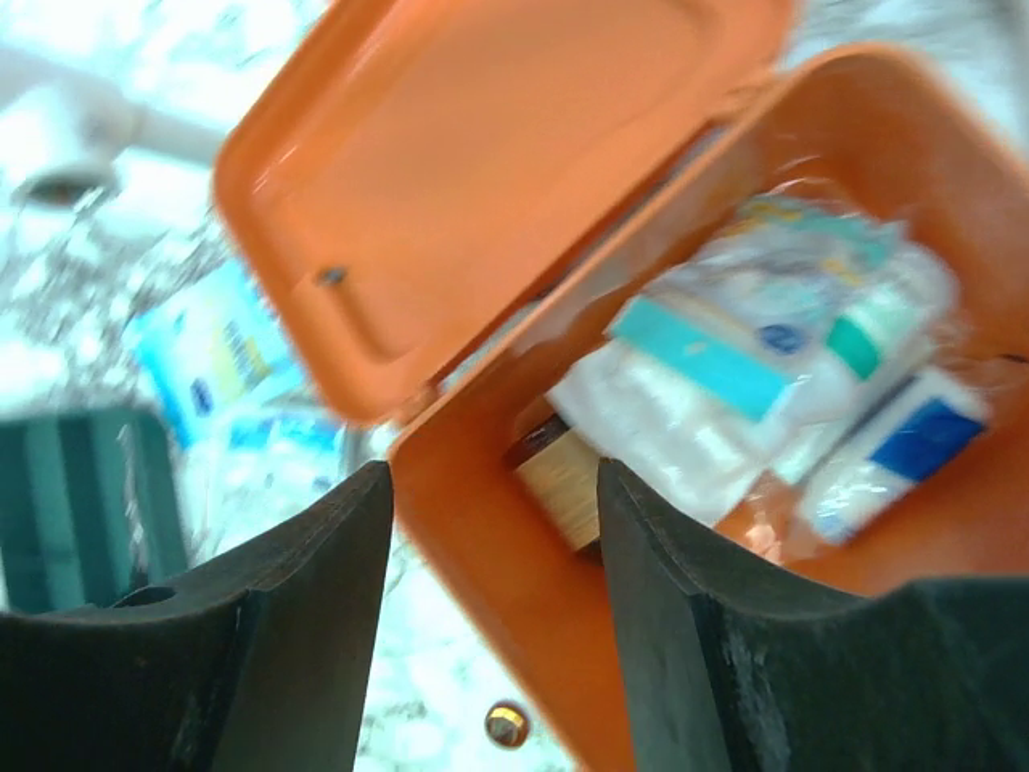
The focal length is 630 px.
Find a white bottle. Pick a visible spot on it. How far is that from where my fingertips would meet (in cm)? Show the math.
Where the fingertips would meet: pixel (492, 473), depth: about 14.9 cm
White bottle: pixel (938, 414), depth: about 24.4 cm
Ahead = object depth - fingertip depth = 24.4 - 14.9 = 9.5 cm
Right of the fingertips: about 17.0 cm
Down from the fingertips: about -1.0 cm
Straight-line distance = sqrt(ahead^2 + right^2 + down^2) = sqrt(9.5^2 + 17.0^2 + (-1.0)^2) = 19.5 cm
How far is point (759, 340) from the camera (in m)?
0.235
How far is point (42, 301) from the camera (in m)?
0.459
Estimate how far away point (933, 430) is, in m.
0.245
